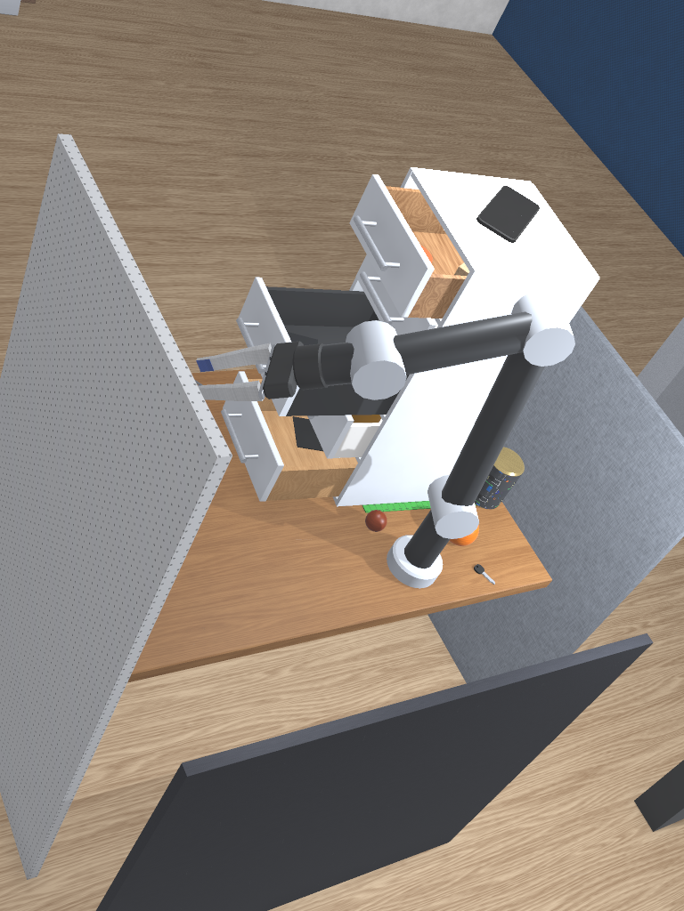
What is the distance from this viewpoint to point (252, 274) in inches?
143.12

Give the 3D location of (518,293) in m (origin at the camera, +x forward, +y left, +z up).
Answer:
(1.745, -0.275, 0.253)

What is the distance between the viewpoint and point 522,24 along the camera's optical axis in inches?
219.26

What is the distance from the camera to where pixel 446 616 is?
2871 millimetres

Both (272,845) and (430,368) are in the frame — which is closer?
(430,368)

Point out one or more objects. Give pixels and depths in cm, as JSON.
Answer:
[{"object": "can", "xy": [500, 479], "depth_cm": 212.6}, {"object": "phone", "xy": [508, 213], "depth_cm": 180.4}]

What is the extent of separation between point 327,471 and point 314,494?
65mm

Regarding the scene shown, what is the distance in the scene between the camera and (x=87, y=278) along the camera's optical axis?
1.565m

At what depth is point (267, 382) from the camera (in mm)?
1539

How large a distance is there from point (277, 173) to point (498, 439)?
2.612 metres

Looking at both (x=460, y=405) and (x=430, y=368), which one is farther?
(x=460, y=405)

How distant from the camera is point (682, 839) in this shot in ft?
9.052

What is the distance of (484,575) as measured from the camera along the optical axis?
2.066m

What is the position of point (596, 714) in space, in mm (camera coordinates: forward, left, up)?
(2925, -663, -677)

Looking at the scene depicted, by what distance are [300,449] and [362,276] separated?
15.22 inches

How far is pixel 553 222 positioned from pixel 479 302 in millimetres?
243

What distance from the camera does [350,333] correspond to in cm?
154.8

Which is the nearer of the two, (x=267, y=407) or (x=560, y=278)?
(x=560, y=278)
